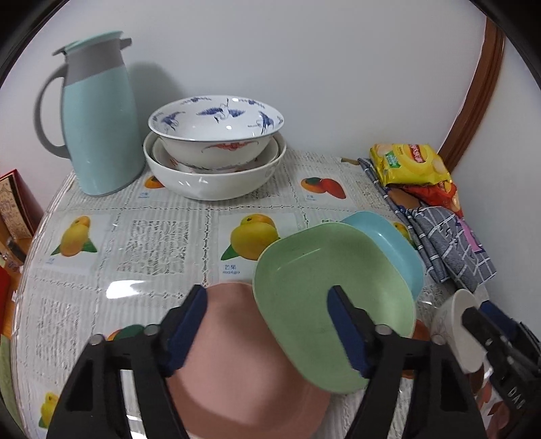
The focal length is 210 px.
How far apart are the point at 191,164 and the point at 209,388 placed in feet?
0.75

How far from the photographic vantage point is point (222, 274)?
0.20 metres

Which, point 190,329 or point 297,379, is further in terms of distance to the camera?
point 297,379

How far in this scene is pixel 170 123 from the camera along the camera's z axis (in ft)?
0.82

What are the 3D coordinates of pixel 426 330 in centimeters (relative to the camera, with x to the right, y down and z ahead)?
(18.9, 11.3, 17.3)

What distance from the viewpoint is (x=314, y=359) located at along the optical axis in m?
0.14

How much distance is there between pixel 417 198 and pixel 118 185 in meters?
0.59

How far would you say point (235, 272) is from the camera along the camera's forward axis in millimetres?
209

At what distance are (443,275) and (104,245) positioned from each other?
1.592ft

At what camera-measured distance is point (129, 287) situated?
0.18m

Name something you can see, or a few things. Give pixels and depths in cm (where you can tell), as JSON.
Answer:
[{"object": "large white bowl", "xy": [216, 178], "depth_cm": 20.3}, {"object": "blue plate", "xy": [389, 242], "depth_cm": 26.5}, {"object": "green plate", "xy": [324, 290]}, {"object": "pink plate", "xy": [237, 377], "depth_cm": 14.7}, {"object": "light blue thermos jug", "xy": [98, 118]}, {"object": "fruit-print tablecloth", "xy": [152, 242], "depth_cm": 21.3}]

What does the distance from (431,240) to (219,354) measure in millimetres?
342

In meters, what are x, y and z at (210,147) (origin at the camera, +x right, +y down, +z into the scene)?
(-0.058, -0.090, 0.195)

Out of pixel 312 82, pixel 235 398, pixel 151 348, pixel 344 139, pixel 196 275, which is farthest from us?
pixel 344 139

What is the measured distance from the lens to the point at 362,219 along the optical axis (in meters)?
0.27

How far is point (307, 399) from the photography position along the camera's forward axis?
0.13 m

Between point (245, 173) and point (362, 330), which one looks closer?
point (362, 330)

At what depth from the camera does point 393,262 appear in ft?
0.83
